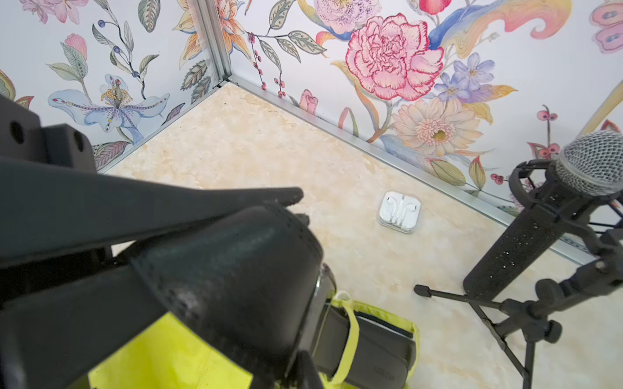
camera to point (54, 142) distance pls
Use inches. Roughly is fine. Around 4in
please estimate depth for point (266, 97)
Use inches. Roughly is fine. Around 27in
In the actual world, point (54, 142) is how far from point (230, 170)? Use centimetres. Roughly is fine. Around 48cm
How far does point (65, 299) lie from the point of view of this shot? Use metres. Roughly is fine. Around 0.06m
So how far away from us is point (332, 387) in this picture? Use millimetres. Around 255mm
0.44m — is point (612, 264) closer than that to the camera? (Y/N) Y
